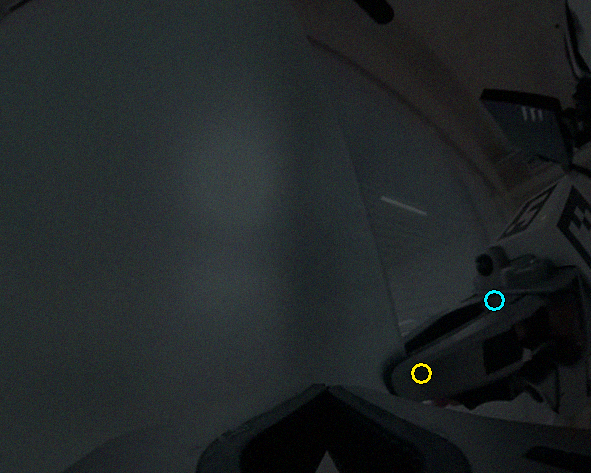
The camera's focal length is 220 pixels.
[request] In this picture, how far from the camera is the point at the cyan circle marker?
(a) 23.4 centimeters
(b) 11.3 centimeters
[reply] (b) 11.3 centimeters
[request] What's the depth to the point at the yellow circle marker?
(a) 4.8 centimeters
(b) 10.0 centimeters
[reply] (b) 10.0 centimeters
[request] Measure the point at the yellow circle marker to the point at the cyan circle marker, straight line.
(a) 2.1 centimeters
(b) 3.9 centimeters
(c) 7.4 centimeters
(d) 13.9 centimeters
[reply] (c) 7.4 centimeters
